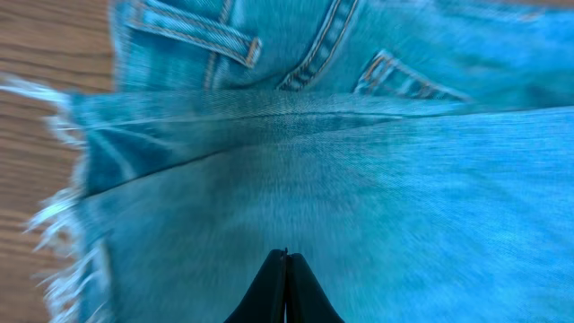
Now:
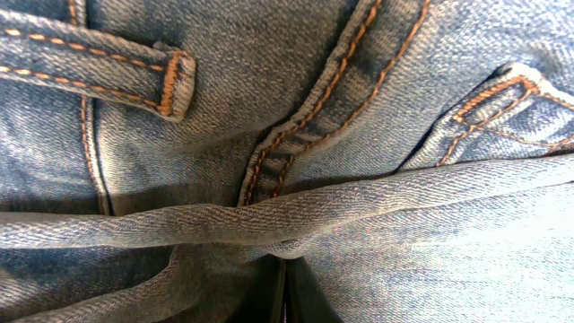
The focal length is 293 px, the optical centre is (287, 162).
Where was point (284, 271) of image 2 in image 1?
on the gripper
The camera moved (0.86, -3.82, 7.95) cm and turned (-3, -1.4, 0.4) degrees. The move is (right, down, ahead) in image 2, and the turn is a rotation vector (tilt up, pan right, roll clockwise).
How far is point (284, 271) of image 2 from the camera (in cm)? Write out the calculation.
Match in image 1: it moves with the camera, so can't triangulate
Depth ~ 8.2 cm
